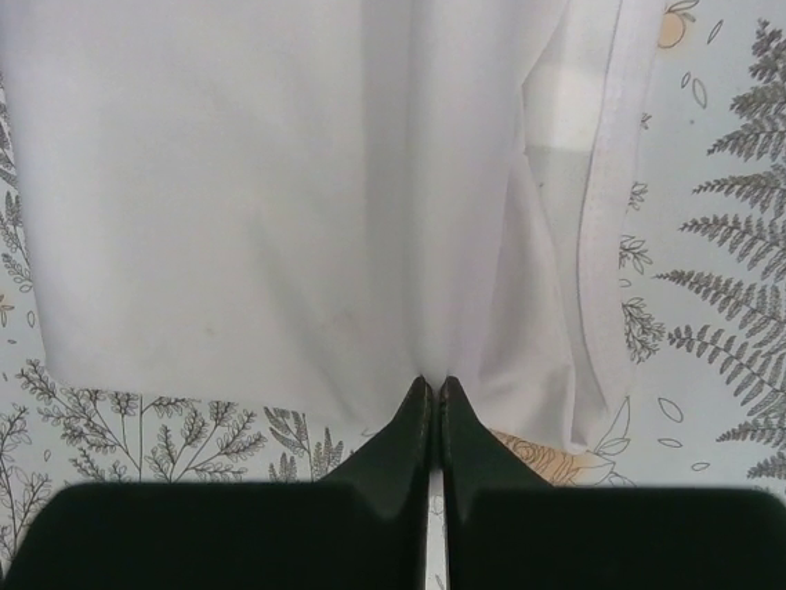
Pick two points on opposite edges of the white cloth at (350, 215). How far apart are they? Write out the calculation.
Actual size ≈ 19.9 cm
Edges: (26, 215), (620, 215)
Size in pixels = 620 - 26 = 594 px
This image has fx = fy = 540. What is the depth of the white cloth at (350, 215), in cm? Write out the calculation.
Depth = focal length × actual size / size in pixels = 540 × 19.9 / 594 = 18.1 cm
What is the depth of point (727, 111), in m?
0.172
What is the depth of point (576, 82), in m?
0.174
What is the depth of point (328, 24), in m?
0.167
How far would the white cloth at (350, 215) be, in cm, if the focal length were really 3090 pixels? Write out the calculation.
Depth = focal length × actual size / size in pixels = 3090 × 19.9 / 594 = 103.5 cm
